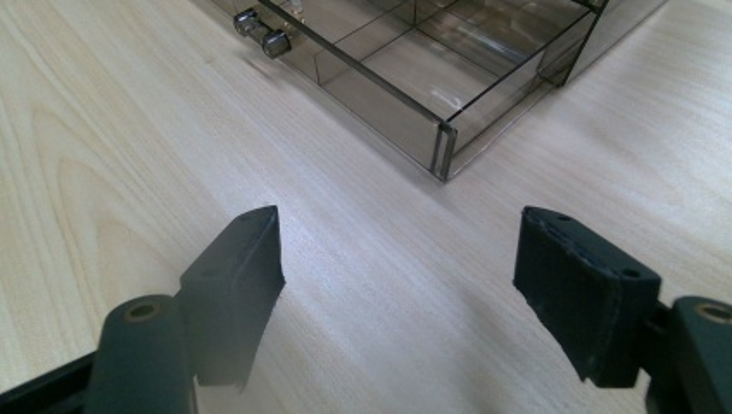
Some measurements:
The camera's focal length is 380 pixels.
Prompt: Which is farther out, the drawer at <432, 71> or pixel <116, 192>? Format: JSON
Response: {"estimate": "drawer at <432, 71>"}

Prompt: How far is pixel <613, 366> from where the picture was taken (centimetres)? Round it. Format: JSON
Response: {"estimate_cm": 7}

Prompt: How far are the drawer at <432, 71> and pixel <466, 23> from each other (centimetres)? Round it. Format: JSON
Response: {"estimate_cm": 5}

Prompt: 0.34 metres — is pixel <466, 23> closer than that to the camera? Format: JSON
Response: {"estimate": true}

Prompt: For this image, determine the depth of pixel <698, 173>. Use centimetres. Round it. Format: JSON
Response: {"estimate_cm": 15}

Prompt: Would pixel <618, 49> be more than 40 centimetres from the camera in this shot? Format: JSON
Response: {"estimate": false}

